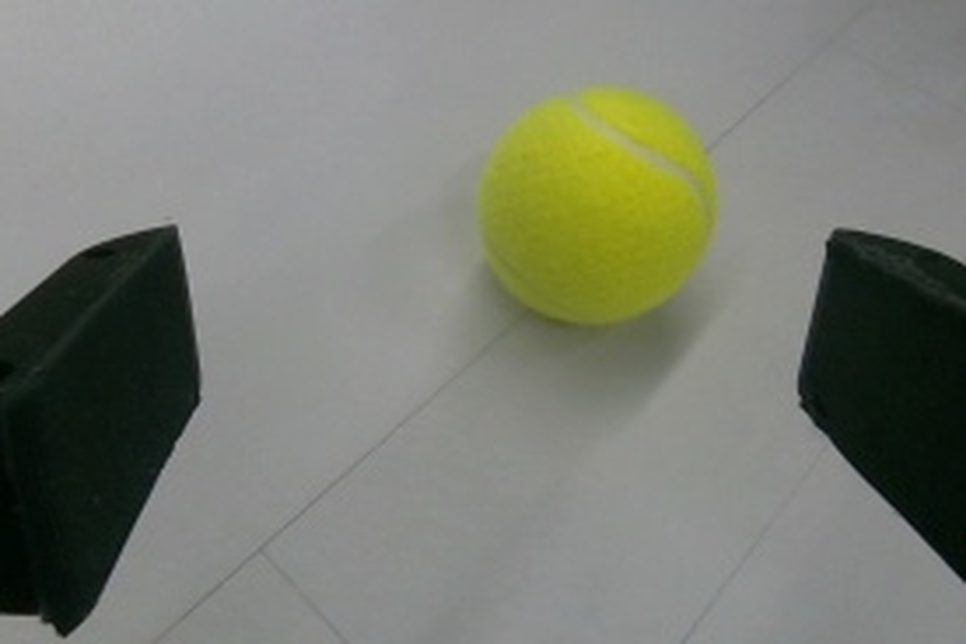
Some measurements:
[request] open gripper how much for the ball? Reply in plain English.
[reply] Around 6.2cm across.
